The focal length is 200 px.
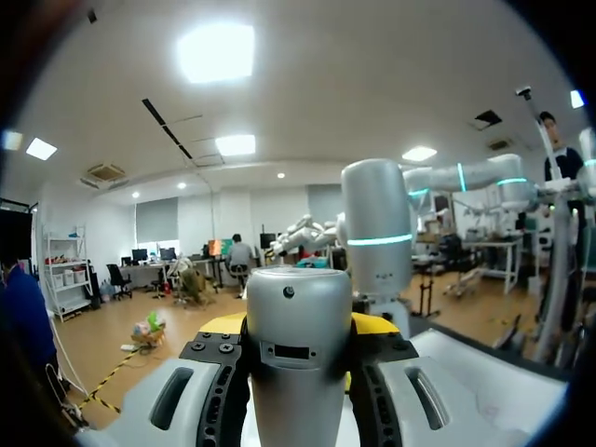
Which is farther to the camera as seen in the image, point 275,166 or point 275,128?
point 275,166

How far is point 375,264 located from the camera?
0.800 ft

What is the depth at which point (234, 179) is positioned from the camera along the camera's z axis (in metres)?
4.151

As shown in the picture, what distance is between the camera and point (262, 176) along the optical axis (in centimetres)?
424.3

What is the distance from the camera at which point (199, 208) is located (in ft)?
15.127

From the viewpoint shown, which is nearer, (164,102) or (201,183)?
(164,102)

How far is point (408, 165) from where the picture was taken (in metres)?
4.223

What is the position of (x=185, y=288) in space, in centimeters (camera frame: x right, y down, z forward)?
(-213.8, 105.5, 304.8)

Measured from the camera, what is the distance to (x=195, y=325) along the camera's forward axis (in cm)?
224.2

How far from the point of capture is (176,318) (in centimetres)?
238.4

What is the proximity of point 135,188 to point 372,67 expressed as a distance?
15.959ft

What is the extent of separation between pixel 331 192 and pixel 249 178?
222.0 cm

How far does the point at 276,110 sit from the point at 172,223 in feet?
13.552

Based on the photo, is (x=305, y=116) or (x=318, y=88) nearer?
(x=318, y=88)

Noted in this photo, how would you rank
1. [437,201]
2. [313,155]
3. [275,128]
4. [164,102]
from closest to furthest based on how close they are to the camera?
1. [164,102]
2. [275,128]
3. [313,155]
4. [437,201]

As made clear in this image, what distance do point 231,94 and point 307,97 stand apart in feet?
2.790

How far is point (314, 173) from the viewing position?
14.700 feet

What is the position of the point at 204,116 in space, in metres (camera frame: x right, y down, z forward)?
(-1.190, -1.378, 1.884)

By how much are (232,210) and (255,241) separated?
3.219 feet

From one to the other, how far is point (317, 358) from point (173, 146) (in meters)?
3.290

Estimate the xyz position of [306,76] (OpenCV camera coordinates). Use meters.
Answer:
(0.040, -1.517, 1.513)

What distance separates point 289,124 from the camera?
2442 millimetres

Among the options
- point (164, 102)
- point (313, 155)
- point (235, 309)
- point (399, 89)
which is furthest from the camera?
point (313, 155)
